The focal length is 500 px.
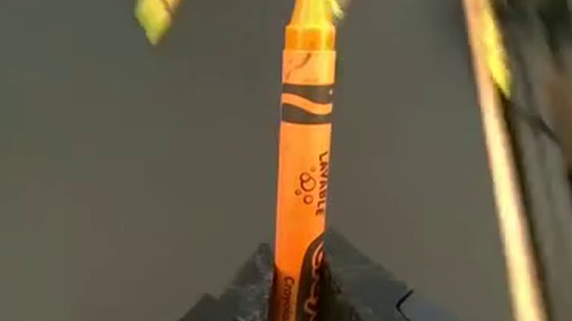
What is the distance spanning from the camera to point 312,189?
0.294ft

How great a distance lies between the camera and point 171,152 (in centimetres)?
24.7

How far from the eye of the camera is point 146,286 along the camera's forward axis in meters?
0.226

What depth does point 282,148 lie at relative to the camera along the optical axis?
9.0 centimetres

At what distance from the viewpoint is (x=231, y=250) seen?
0.241 meters

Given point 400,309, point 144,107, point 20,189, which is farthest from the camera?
point 144,107

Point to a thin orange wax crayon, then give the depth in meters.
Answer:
[304,179], 0.089 meters

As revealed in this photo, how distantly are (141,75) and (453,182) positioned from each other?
175 millimetres

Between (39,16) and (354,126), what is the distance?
0.176m

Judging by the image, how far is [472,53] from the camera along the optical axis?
1.017 ft

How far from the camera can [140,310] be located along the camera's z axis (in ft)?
0.729

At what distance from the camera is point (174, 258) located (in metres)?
0.233

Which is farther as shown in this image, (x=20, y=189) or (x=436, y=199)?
(x=436, y=199)

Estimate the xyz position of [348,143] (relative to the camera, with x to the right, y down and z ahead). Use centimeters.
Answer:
(3.2, -0.9, 27.3)

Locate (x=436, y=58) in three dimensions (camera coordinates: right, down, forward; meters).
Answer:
(0.085, -0.059, 0.303)

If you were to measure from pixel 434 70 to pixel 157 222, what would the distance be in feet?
0.588

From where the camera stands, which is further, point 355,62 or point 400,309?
point 355,62
